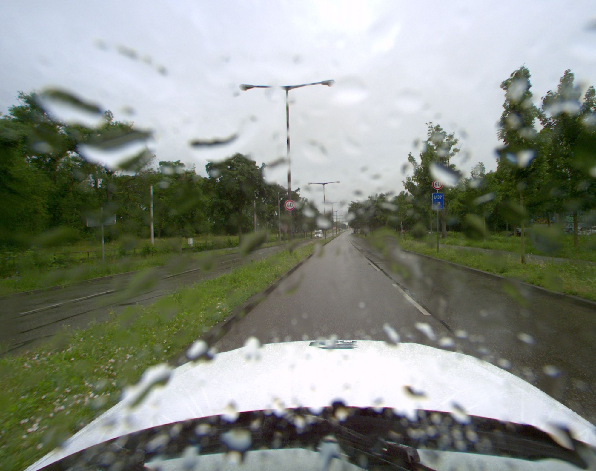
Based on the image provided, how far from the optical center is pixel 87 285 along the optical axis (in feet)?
43.9

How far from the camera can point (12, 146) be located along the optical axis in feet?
34.2

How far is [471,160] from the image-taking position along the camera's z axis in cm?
1427

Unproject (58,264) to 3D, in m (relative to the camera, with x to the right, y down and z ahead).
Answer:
(-13.04, 1.55, 17.57)

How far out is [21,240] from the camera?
29.8 m

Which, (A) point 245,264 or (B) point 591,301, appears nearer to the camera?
(B) point 591,301

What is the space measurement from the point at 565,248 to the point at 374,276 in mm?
11376

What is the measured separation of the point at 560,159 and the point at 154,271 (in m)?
21.5

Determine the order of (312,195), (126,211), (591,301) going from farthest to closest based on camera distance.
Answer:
(126,211) > (312,195) > (591,301)

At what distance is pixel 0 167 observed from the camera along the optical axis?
1053 cm

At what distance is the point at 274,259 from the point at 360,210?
2135 inches

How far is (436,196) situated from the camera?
1545cm

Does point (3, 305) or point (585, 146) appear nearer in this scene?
point (3, 305)

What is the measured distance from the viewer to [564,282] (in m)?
6.07

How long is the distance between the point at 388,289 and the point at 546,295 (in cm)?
362

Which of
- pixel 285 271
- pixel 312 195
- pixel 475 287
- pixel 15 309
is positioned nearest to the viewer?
pixel 475 287

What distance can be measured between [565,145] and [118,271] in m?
22.1

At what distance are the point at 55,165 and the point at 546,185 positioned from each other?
4902 cm

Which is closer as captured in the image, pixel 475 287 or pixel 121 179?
pixel 475 287

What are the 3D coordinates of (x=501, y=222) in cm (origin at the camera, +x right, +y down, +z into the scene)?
(4163, -260, 5488)

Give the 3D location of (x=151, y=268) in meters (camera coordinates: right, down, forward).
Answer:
(-8.03, 1.82, 17.16)

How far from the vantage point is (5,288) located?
10.7 m

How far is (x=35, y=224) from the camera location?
28.8m
